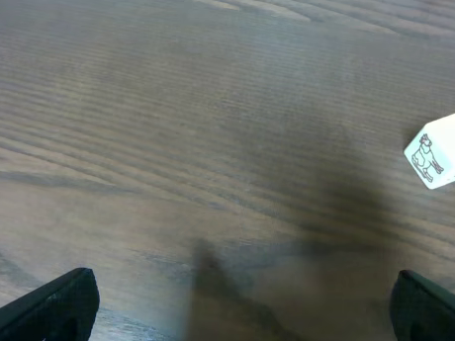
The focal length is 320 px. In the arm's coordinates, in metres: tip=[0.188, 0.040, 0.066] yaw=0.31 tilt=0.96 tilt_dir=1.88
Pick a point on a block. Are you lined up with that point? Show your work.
Block: at (453, 146)
Where the gripper would land, going straight down: (240, 311)
Offset right in the image ~ 0.116 m
Offset up in the image ~ 0.079 m
Image right, in the arm's axes = (cos(yaw), sin(yaw)) = (cos(0.31), sin(0.31)) = (0.952, 0.305)
Image up, in the arm's axes = (-sin(yaw), cos(yaw)) = (-0.305, 0.952)
Move = offset right * image right + offset up * image up = 0.116 * (0.952, 0.305) + 0.079 * (-0.305, 0.952) = (0.086, 0.111) m
Goal = tip + move = (0.188, 0.040) + (0.086, 0.111) = (0.274, 0.151) m
Length of the move = sqrt(0.086**2 + 0.111**2) = 0.140 m
Lined up (within 0.02 m)? 0.140 >= 0.02, so no
